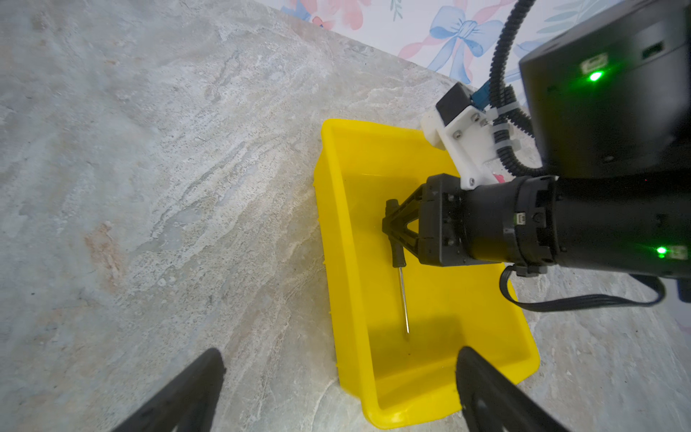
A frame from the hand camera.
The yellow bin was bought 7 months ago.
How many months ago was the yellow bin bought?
The yellow bin was bought 7 months ago.

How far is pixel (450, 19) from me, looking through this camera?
About 43.6 centimetres.

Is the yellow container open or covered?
Open

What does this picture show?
A black robotic gripper is reaching into a yellow bin to a dark-handled screwdriver, on a grey marbled surface.

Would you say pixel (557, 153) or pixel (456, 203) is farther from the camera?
Pixel (456, 203).

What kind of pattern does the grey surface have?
It has a marbled, stone-like pattern with pale streaks.

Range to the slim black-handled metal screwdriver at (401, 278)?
About 27.9 centimetres.

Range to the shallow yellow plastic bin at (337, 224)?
About 20.6 centimetres.

